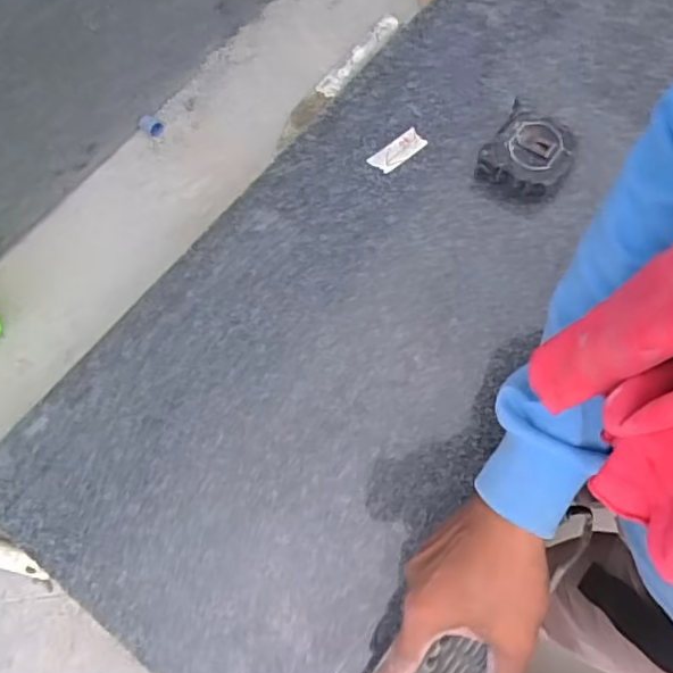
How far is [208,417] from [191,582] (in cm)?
13.3

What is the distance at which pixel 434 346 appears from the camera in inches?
22.77

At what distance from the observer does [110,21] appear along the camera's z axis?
59.3 centimetres

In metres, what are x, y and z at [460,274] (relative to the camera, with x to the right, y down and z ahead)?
(0.120, -0.060, 0.596)

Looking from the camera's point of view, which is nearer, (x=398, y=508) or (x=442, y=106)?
(x=398, y=508)

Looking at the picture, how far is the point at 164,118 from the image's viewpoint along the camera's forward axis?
715 mm

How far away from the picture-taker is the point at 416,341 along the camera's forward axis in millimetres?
581

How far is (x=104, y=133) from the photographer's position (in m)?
0.685

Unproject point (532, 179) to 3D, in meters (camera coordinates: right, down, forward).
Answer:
(0.185, -0.149, 0.575)

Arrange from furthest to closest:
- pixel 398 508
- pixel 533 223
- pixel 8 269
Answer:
pixel 8 269, pixel 533 223, pixel 398 508

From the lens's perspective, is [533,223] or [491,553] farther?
[533,223]

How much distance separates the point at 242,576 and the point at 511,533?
259mm

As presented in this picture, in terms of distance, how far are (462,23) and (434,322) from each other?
13.81 inches

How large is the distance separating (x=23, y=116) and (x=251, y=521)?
0.414 m

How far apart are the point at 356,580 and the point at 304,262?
0.285m

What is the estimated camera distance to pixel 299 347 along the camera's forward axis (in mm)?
590

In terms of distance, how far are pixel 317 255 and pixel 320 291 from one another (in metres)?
0.037

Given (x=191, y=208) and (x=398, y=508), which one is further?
(x=191, y=208)

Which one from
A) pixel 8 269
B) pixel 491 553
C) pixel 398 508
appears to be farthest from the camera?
pixel 8 269

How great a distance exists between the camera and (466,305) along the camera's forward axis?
58.8cm

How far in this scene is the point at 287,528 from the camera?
55.1 centimetres

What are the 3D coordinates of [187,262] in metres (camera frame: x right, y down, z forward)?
(-0.141, -0.073, 0.621)

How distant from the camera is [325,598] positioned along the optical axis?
0.532 m
